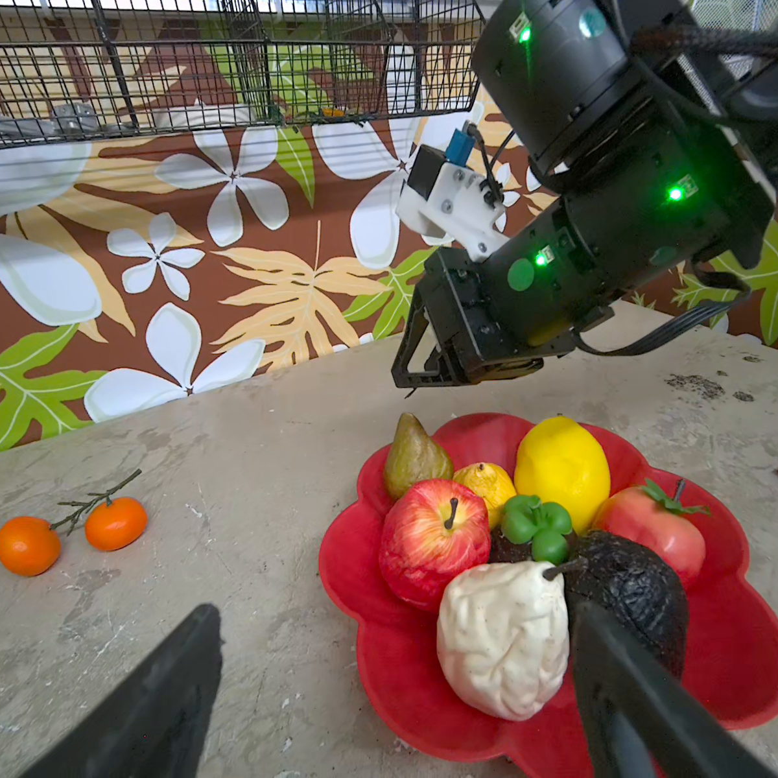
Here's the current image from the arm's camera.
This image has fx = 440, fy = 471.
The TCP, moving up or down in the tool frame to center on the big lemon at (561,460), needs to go 9.3cm down.
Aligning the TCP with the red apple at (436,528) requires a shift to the right.
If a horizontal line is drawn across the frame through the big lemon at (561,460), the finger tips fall below it.
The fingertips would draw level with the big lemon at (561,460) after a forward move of 18.8cm.
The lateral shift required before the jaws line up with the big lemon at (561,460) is 11.9cm right.
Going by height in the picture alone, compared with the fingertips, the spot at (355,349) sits higher.
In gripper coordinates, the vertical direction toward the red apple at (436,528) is down.
